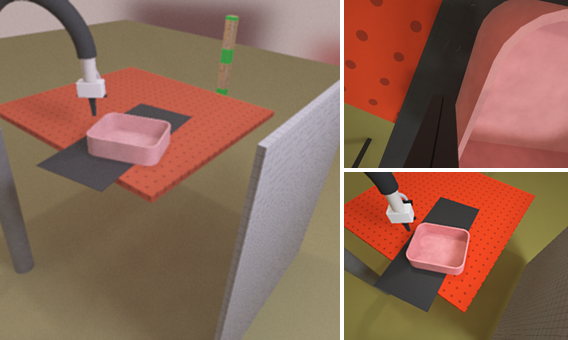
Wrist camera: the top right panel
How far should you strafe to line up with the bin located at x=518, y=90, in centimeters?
right: 8.2
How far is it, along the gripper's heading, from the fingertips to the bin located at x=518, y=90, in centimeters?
7.5
